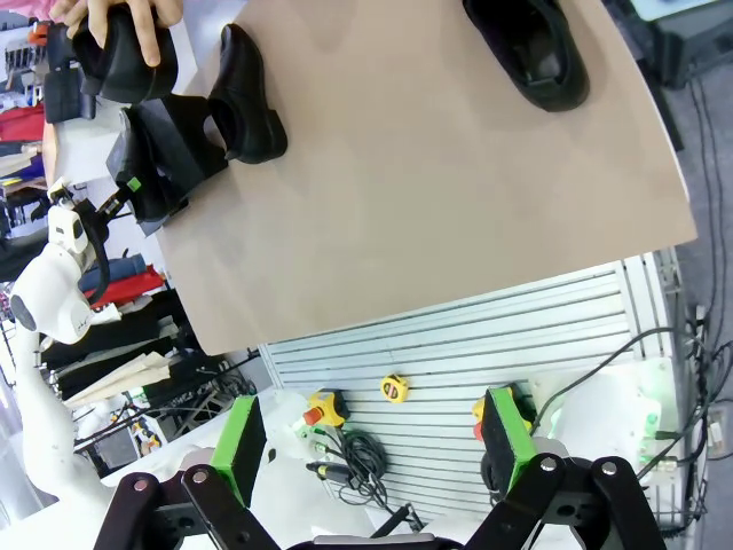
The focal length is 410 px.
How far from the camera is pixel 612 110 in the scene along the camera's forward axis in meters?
0.33

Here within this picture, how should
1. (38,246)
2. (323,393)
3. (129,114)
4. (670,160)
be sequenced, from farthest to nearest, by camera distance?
(38,246), (323,393), (129,114), (670,160)

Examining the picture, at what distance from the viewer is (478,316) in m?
0.68

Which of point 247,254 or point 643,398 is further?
point 247,254

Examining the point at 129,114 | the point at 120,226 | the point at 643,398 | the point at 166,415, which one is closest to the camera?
the point at 643,398

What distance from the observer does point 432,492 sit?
917 mm

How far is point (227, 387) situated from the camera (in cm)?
345.8

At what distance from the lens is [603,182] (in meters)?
0.37

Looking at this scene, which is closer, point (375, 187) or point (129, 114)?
point (375, 187)

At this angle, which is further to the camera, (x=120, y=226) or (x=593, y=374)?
(x=120, y=226)

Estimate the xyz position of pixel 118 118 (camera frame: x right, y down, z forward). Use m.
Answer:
(-2.134, -1.413, 2.959)

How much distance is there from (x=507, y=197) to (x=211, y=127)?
1.996 ft

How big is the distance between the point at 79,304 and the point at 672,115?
1.48 meters

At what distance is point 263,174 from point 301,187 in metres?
0.10

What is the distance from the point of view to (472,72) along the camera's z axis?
16.34 inches

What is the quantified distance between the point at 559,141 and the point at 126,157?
30.65 inches

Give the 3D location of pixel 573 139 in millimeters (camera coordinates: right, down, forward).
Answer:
(212, -146, 371)

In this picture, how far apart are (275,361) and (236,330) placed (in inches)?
9.71

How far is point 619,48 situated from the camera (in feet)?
0.99

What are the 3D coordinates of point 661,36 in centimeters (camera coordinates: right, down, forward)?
(62.9, -52.2, 60.3)

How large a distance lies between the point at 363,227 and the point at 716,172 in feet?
3.51

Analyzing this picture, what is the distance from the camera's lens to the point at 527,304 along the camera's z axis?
0.61m

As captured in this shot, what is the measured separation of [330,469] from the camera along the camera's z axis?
1.13 m
